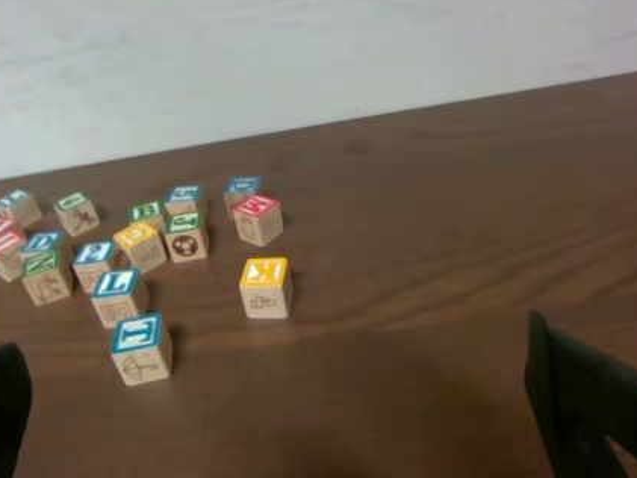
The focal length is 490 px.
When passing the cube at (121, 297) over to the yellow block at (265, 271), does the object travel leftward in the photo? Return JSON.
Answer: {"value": "no"}
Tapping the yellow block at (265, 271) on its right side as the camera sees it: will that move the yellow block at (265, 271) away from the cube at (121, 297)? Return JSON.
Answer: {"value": "no"}
